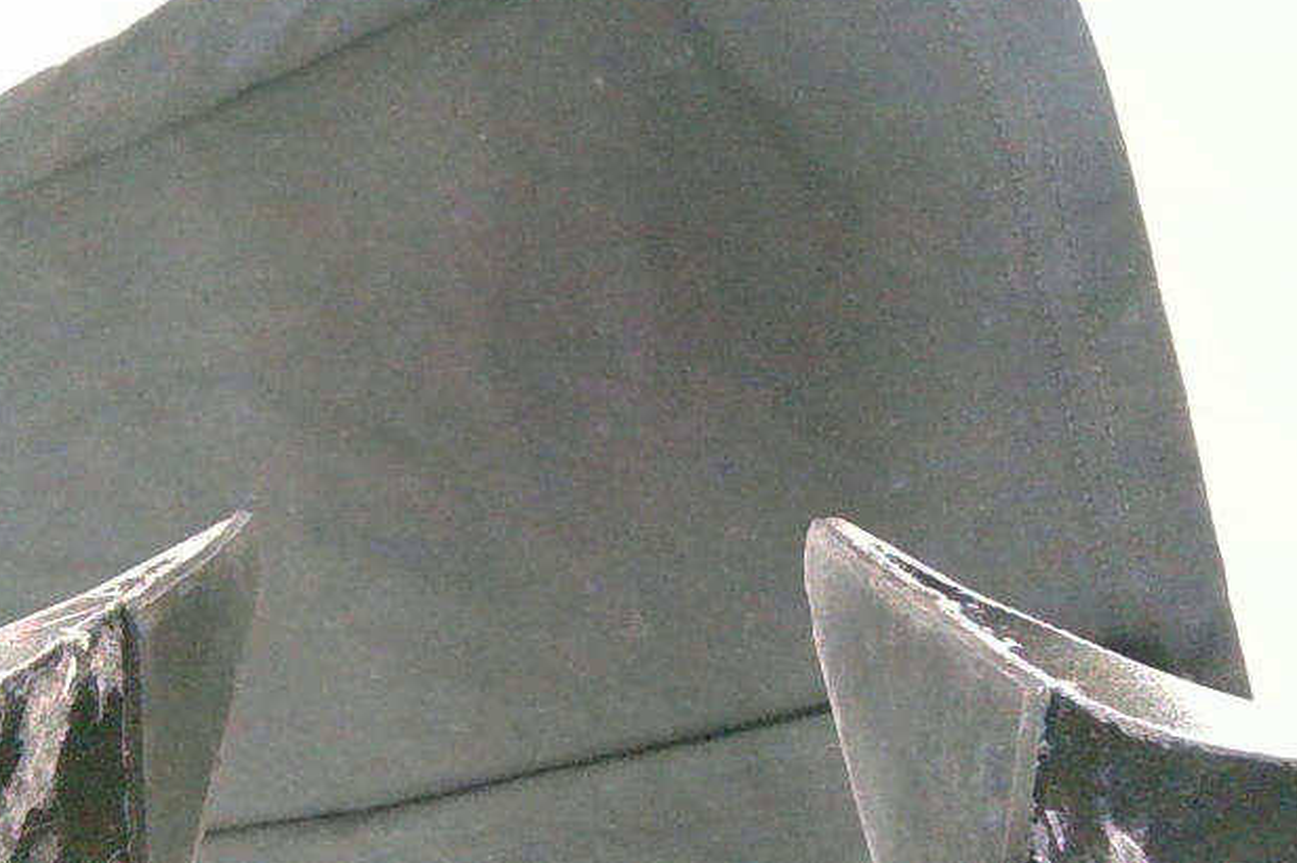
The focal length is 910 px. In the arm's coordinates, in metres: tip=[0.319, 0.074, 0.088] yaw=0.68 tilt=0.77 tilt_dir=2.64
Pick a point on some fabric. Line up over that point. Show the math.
Fabric: pixel (559, 247)
Going straight down, the gripper lands at: (642, 450)
Gap right in the picture ≈ -0.020 m
Gap up in the picture ≈ 0.047 m
Picture right, in the arm's axes = (cos(yaw), sin(yaw)) = (cos(0.68), sin(0.68)) = (0.778, 0.629)
Picture up, in the arm's axes = (-sin(yaw), cos(yaw)) = (-0.629, 0.778)
Move = gap right · picture right + gap up · picture up = -0.020 · (0.778, 0.629) + 0.047 · (-0.629, 0.778) = (-0.045, 0.024) m
Target = tip + move = (0.319, 0.074) + (-0.045, 0.024) = (0.274, 0.098) m
Distance to move = √((-0.045)² + 0.024²) = 0.051 m
Lined up to begin with (within 0.02 m)? 0.051 ≥ 0.02, so no
